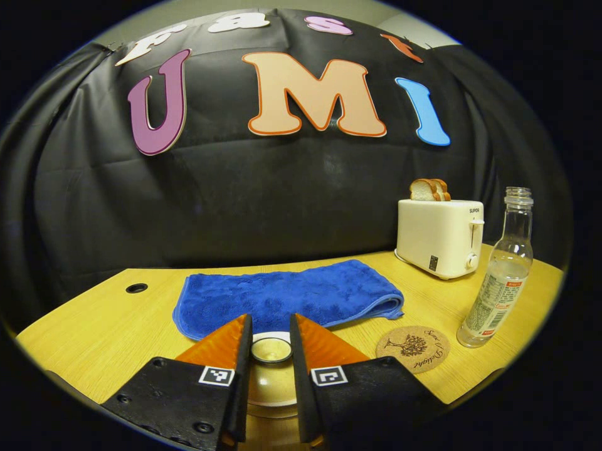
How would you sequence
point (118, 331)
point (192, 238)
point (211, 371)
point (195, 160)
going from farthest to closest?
point (192, 238) > point (195, 160) > point (118, 331) > point (211, 371)

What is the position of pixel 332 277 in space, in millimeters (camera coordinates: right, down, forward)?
(55, 99, 325)

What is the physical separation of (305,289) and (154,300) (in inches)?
10.68

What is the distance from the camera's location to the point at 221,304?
0.770 feet

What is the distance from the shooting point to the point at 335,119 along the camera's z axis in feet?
1.34

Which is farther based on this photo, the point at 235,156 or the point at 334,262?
the point at 334,262

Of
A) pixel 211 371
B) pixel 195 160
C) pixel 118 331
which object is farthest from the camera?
pixel 195 160

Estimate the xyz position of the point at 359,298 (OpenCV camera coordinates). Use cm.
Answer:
(8.2, 11.1, 25.1)

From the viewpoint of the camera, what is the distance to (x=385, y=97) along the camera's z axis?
1.373 ft

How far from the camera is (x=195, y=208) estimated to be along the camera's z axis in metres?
0.41

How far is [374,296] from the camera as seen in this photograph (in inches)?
9.33

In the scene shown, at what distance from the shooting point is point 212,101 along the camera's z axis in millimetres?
355

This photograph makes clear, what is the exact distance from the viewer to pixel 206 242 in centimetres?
43.4

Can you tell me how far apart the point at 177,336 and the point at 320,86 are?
0.62 metres

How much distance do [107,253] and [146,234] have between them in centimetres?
18.2

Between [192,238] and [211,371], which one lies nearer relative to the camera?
[211,371]

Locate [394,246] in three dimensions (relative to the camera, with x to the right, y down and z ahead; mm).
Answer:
(260, 63, 509)

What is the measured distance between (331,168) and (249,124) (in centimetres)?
21.3

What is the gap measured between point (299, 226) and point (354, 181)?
6.99 inches

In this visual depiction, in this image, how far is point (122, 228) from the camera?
1.256ft

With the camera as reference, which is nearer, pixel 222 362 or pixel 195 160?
pixel 222 362

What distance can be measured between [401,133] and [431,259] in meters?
0.37

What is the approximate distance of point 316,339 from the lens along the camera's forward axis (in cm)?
11.1
